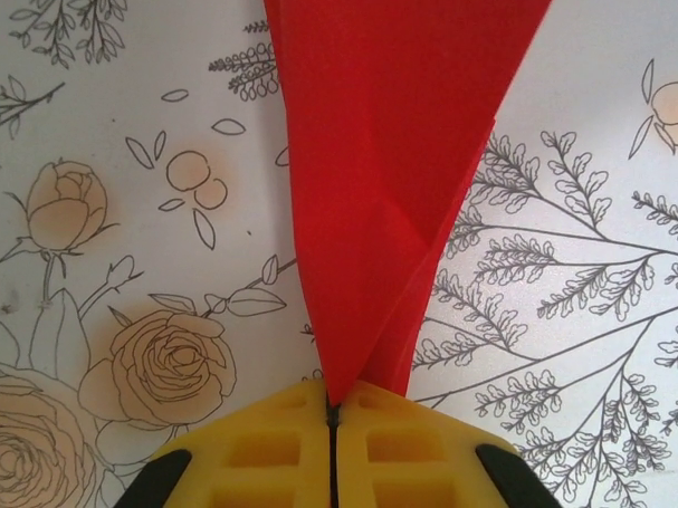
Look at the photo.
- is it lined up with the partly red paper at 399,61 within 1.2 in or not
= No
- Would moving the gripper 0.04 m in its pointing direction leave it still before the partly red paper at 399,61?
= No
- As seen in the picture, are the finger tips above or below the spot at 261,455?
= Above
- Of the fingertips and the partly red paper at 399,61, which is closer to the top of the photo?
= The partly red paper at 399,61
